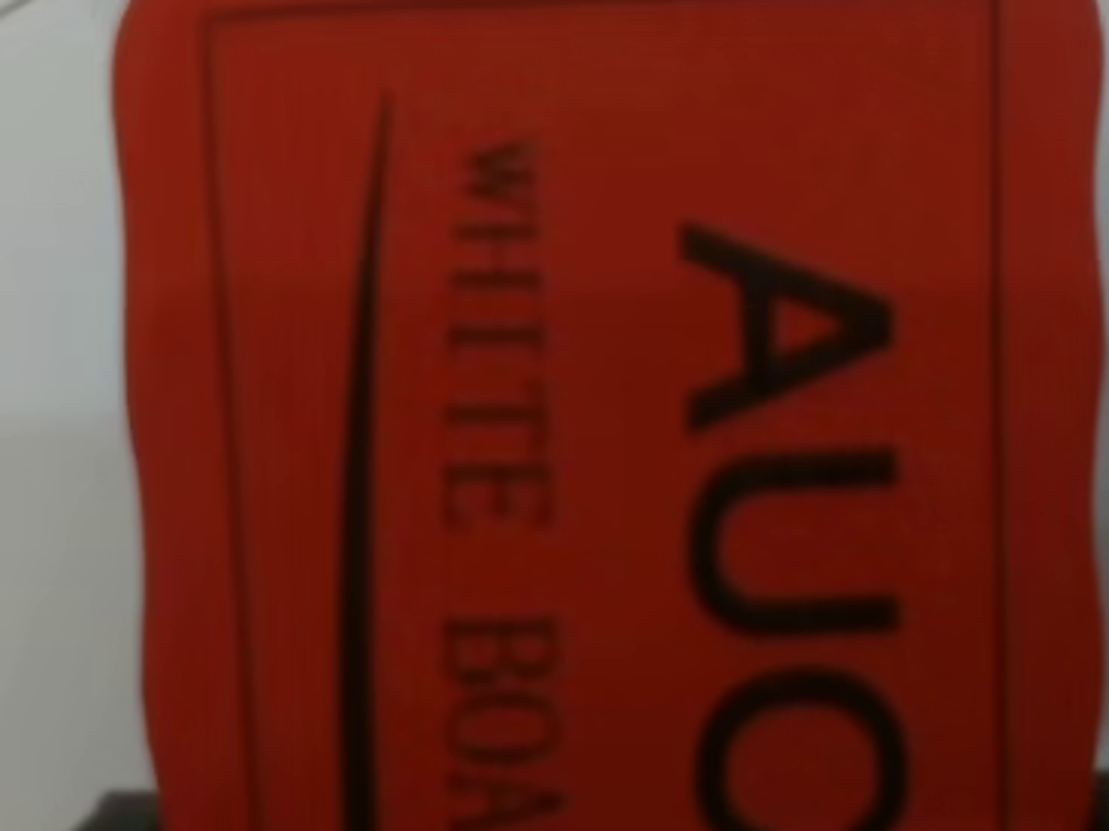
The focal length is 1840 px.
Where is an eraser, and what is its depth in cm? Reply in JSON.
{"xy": [605, 469], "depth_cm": 9.7}
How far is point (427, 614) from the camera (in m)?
0.098
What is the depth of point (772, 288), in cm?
9.7
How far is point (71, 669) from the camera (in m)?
0.145
